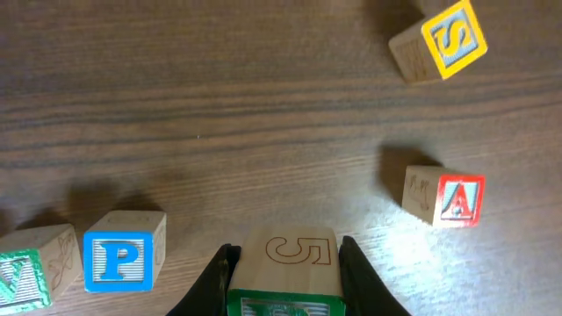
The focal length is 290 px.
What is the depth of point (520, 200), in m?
0.206
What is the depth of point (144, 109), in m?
0.154
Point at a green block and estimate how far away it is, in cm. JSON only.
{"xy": [25, 276], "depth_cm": 12.7}
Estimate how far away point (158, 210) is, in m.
0.163
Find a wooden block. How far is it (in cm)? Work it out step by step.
Location: (291, 253)
Edges: (234, 270), (340, 270)
Apparent span = 340 - 234 = 106 px
Physical span ~ 2.9 cm
Distance = focal length * physical span / apparent span = 290 * 2.9 / 106 = 7.9 cm
